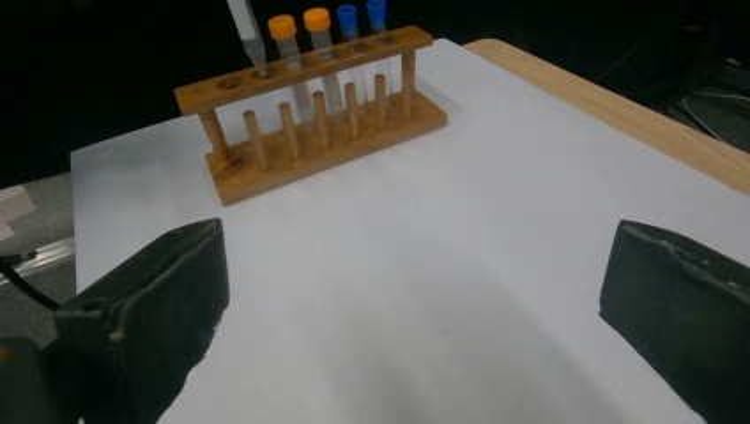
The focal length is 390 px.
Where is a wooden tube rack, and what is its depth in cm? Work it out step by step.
Position in the image: (253, 165)
Edge pixels: (211, 143), (414, 69)
Span in the image = √((414 − 211)² + (143 − 69)²) = 216 px
True span ≈ 20.9 cm
Distance from the camera = focal length × true span / span in the image = 390 × 20.9 / 216 = 37.7 cm
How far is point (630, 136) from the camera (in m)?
0.382
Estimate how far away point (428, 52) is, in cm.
54.4
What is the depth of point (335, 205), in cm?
33.6
